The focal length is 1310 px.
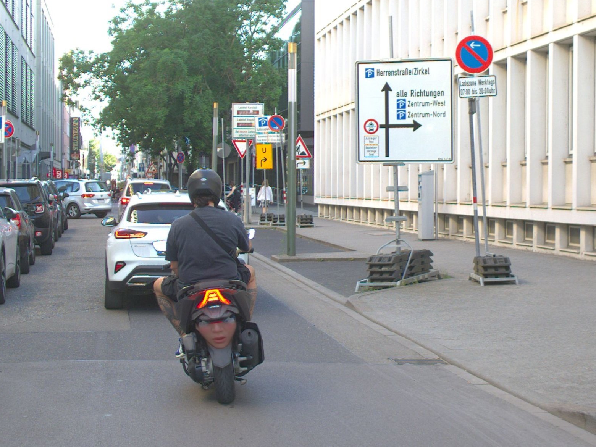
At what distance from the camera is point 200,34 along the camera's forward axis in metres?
75.8

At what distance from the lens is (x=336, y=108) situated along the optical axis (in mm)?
50734

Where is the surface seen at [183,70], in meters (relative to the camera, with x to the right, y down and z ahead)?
(-6.02, -8.01, 68.70)

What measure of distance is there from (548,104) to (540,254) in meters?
2.87

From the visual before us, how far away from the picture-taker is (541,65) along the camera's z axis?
25.0m

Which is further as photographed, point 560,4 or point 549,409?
point 560,4

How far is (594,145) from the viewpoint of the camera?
22511mm

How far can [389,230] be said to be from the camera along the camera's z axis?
121ft

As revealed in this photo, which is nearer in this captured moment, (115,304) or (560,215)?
(115,304)

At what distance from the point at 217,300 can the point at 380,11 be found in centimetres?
3350

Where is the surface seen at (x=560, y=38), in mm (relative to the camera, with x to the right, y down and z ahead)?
(4799, -3362, 23898)

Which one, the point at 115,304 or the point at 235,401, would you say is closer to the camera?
the point at 235,401

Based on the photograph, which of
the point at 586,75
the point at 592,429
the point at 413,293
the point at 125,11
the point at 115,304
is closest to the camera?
the point at 592,429

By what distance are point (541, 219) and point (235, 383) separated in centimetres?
1682

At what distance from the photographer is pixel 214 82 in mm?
65619

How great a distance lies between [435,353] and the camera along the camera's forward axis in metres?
13.0

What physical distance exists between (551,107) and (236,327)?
17109 millimetres

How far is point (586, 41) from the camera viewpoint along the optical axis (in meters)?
22.5

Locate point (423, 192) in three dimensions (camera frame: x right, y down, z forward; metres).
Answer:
(3.41, -0.83, 35.36)

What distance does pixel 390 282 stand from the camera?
773 inches

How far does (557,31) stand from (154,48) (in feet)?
161

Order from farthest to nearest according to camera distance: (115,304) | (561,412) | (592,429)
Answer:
(115,304) → (561,412) → (592,429)

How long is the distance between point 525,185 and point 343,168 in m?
23.4
